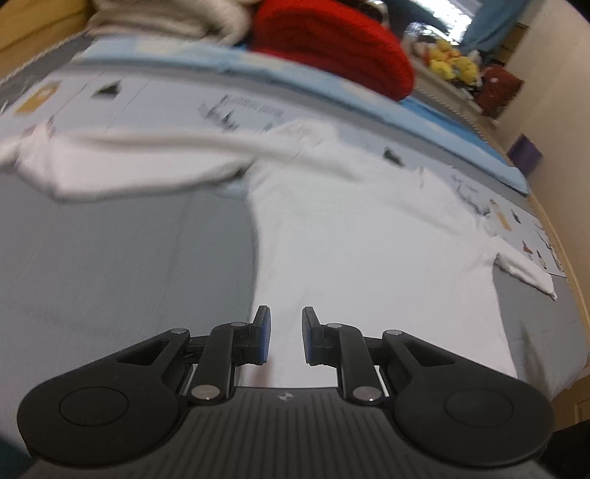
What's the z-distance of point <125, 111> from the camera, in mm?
It's roughly 361 mm from the lens.
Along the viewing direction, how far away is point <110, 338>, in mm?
That's 194 mm.
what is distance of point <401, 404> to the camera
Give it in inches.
Its depth is about 2.1 in.
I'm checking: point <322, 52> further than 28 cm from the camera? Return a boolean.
true
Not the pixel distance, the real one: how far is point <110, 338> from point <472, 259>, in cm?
~56.9 cm
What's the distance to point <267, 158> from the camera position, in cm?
Roughly 39.8 cm from the viewpoint.
